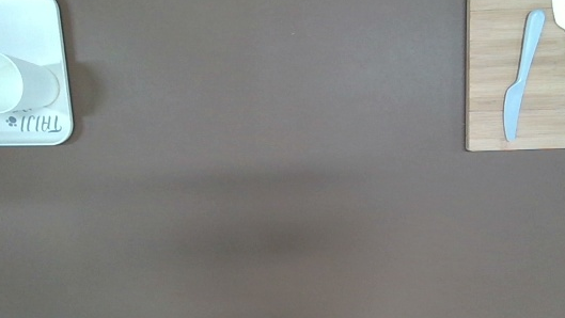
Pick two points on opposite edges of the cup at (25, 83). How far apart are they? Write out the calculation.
Real size ≈ 6.6 cm
Opposite edges: (25, 61), (25, 109)
Apparent size = 109 − 61 = 48 px
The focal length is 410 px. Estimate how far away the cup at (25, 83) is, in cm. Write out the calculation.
Depth = focal length × real size / apparent size = 410 × 6.6 / 48 = 56.4 cm
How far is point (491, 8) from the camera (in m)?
0.547
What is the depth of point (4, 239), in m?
0.643
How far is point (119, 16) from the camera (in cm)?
57.7
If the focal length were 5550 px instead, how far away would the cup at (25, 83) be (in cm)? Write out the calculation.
Depth = focal length × real size / apparent size = 5550 × 6.6 / 48 = 763.1 cm
